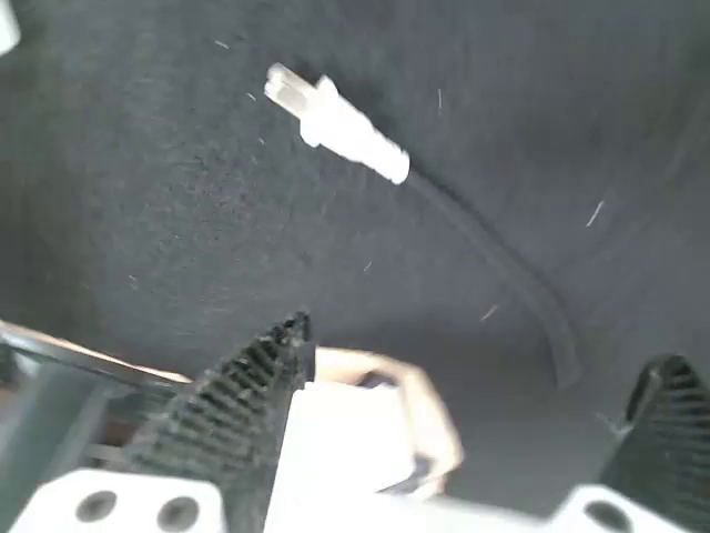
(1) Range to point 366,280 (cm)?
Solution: 20.3 centimetres
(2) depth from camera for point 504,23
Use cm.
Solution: 15.2 centimetres
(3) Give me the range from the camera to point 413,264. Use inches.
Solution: 7.8 inches
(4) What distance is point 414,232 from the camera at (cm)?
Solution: 19.0 centimetres
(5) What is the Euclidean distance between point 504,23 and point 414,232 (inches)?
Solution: 2.9 inches
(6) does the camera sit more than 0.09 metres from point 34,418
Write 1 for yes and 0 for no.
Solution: 1
